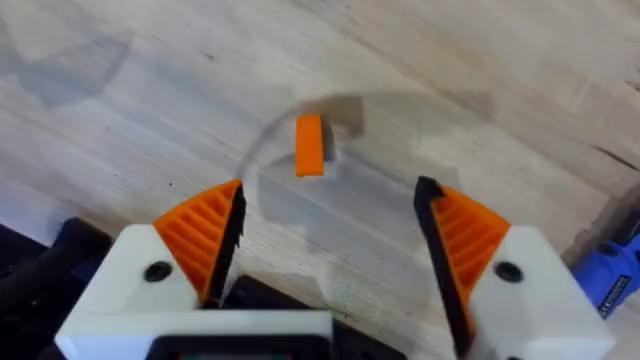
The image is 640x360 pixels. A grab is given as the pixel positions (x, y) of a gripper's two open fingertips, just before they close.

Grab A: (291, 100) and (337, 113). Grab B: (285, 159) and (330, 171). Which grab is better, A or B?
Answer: B

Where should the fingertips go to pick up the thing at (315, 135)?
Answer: [[283, 143], [336, 141]]

